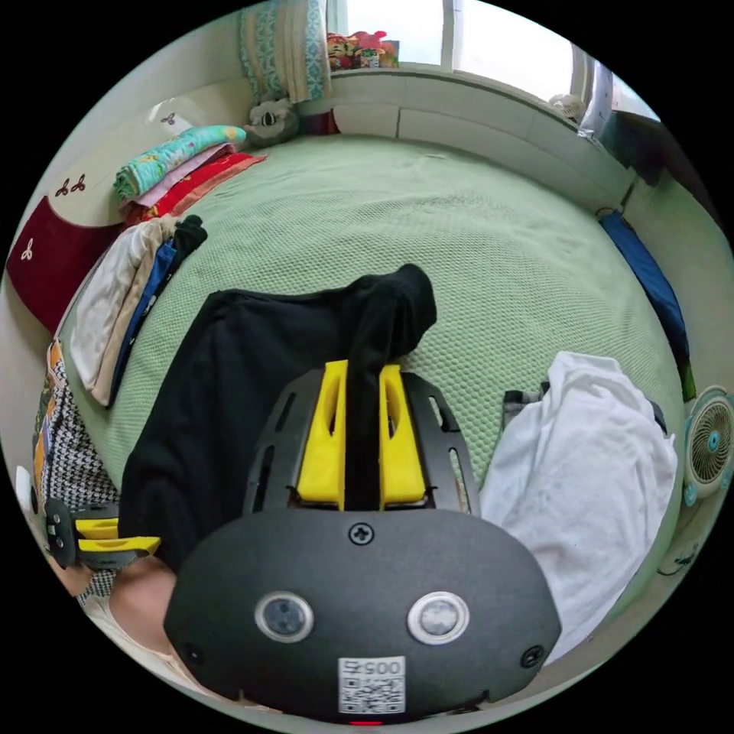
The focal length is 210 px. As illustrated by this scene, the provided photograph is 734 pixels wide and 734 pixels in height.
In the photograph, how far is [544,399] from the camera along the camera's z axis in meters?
0.151

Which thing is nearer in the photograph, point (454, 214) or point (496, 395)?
point (496, 395)

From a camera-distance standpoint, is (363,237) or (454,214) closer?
(363,237)

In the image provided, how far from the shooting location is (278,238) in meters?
0.295

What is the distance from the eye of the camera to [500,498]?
0.133 m

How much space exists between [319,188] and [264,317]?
400mm

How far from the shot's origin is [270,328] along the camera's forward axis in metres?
0.214

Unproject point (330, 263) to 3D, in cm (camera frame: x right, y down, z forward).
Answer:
(-5.3, -14.5, 26.6)

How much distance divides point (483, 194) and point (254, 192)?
2.057 ft

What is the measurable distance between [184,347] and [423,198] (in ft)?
1.660

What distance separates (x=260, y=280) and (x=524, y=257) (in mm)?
429

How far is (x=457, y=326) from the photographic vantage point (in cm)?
21.9

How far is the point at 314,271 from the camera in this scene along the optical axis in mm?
260

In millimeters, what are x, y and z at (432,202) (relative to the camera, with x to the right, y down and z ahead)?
(129, -347, 352)

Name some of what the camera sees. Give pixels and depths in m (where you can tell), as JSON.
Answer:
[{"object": "white garment", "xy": [589, 458]}, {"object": "green bedspread", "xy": [473, 253], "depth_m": 0.277}]

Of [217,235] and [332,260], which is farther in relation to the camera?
[217,235]

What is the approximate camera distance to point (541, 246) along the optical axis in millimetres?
315

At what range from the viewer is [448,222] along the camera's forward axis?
0.314 meters
